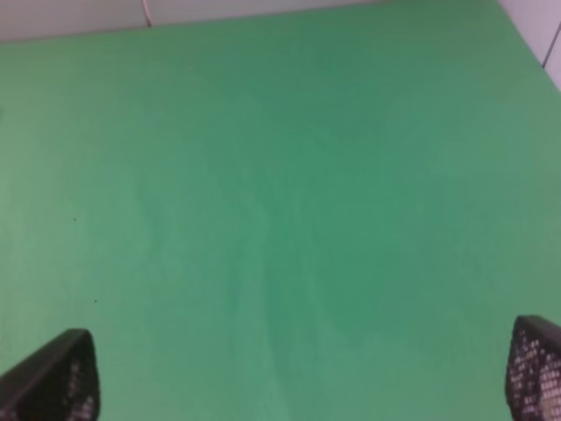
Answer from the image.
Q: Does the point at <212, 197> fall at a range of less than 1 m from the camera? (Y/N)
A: Y
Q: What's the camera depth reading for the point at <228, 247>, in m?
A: about 0.448 m
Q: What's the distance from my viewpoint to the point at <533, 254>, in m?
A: about 0.435 m
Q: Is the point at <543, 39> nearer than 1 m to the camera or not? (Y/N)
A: Y
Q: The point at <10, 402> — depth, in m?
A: about 0.091 m
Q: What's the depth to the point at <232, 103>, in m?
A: about 0.563 m
